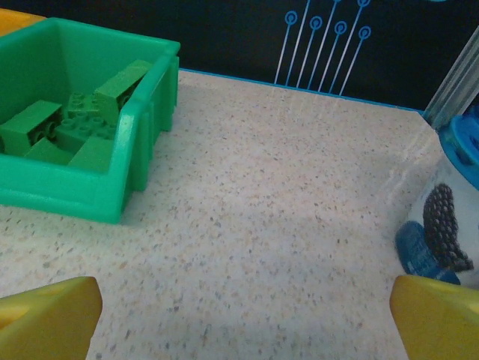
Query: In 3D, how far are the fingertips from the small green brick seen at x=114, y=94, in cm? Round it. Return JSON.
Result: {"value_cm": 20}
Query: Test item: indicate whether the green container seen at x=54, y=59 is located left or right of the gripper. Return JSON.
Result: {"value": "left"}
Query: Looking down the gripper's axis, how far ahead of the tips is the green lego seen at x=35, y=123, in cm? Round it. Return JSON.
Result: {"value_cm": 15}
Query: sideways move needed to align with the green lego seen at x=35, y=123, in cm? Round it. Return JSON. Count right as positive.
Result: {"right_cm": -16}
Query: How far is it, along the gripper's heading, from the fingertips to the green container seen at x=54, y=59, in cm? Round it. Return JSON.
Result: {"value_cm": 22}
